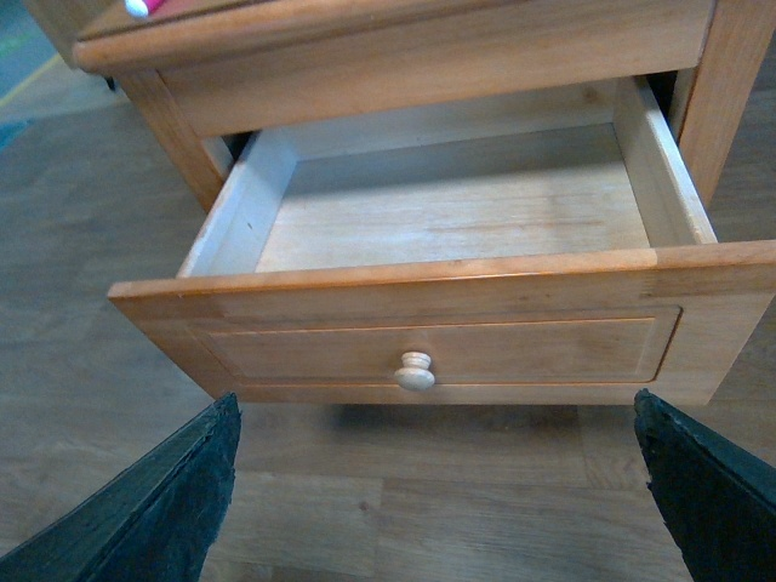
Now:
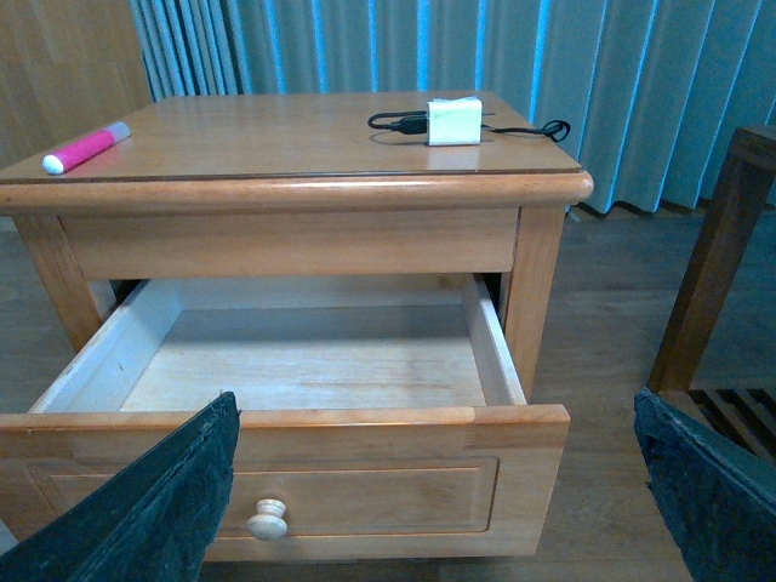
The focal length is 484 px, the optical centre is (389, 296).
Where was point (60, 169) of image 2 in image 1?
[144, 10]
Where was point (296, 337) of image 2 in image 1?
[419, 179]
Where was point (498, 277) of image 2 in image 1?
[673, 77]
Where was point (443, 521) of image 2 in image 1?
[602, 372]
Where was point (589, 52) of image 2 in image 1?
out of view
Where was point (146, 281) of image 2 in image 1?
[257, 133]
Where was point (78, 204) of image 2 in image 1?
[172, 51]
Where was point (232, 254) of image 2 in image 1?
[341, 88]
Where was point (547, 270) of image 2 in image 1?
[753, 57]
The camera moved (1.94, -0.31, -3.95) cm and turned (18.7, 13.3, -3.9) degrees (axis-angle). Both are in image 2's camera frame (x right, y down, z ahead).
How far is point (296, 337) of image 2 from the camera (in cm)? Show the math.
Match in image 1: (419, 179)
Lens distortion: small
With the camera's turn undone = (419, 179) rotated by (-18.7, -13.3, 3.9) degrees = (308, 338)
Parallax in x = 308 - 296 = 12 px
Pixels from centre = 308 - 389 = -81 px
Depth = (focal length * move right - pixels from centre * move ahead) / parallax = (484 * 1.94 - (-81) * (-3.95)) / 12 = (938.96 - 319.95) / 12 = 619.01 / 12 = 51.6 cm
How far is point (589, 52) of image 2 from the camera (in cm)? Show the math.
Match in image 1: out of view, so can't triangulate
Depth by eye: about 130.4 cm
